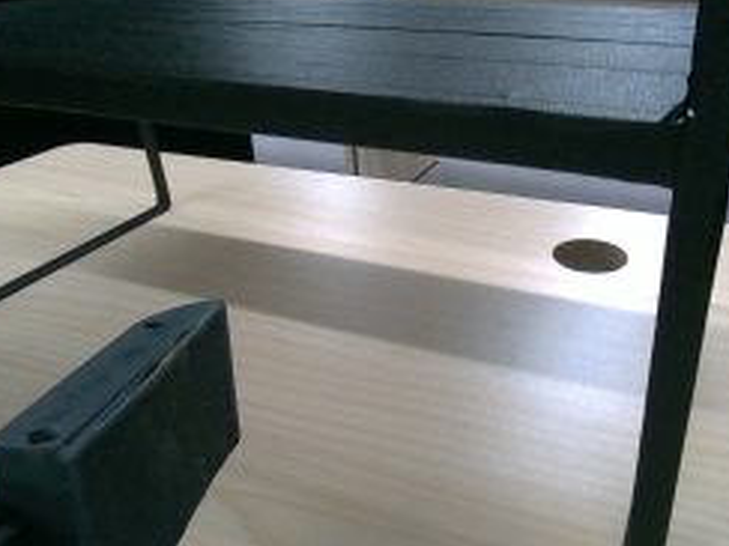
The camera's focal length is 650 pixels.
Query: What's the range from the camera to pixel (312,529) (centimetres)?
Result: 25.4 cm
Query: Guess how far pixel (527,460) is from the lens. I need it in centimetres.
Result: 27.6 cm
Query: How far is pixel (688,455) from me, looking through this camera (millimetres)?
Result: 269 mm
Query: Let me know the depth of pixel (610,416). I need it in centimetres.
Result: 29.6 cm
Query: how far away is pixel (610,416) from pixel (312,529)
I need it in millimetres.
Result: 147 mm
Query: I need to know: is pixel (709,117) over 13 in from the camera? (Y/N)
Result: N
